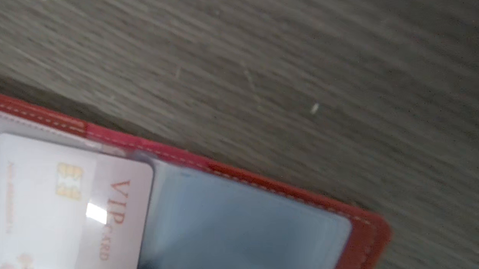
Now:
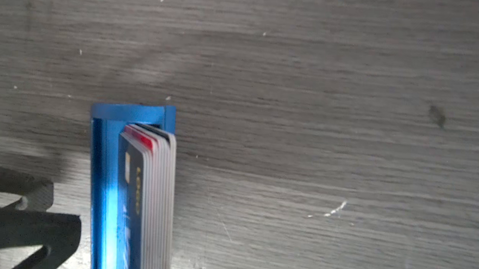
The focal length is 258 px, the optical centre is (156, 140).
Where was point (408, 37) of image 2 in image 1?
out of view
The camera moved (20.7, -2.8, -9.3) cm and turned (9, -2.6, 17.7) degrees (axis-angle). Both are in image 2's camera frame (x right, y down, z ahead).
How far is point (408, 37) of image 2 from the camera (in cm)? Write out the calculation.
Match in image 1: out of view, so can't triangulate
Estimated depth ≈ 11.8 cm
